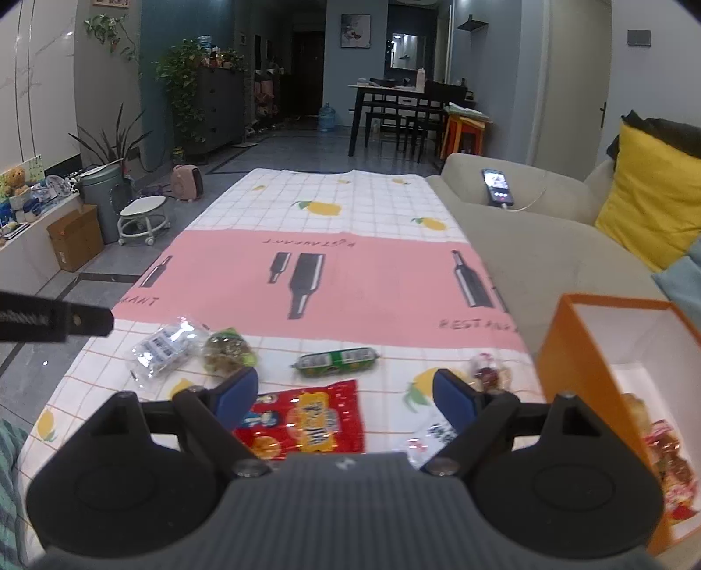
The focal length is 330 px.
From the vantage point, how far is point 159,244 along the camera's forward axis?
1.420 metres

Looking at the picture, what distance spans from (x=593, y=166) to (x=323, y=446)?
3.053 metres

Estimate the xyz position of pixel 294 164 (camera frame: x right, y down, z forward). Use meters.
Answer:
(-0.469, -1.166, 2.730)

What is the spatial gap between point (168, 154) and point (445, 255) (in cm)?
294.7

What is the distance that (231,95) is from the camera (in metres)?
2.970

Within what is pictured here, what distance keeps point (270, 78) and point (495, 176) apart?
513.3 cm

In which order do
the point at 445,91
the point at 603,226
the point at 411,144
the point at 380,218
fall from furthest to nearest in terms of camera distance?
1. the point at 411,144
2. the point at 445,91
3. the point at 603,226
4. the point at 380,218

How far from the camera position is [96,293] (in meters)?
1.089

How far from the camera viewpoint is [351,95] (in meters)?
4.264

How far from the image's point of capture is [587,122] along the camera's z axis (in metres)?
1.889

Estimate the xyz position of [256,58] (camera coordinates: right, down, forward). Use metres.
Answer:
(-1.431, -3.721, 4.045)

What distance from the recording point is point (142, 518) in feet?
0.125

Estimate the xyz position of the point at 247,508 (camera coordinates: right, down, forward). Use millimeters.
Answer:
(-16, 35, 44)

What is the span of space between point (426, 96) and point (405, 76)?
7.235 ft

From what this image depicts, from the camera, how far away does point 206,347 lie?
0.316 m

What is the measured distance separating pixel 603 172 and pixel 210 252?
1359 mm

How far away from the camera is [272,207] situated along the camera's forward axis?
0.740 m

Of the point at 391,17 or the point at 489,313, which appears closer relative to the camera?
the point at 489,313

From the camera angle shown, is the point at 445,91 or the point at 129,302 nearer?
the point at 129,302

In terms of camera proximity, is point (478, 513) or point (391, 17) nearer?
point (478, 513)

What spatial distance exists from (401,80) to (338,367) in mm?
5245

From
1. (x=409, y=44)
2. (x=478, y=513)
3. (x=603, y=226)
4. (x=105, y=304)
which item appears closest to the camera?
(x=478, y=513)

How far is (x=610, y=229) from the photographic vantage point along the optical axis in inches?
30.27
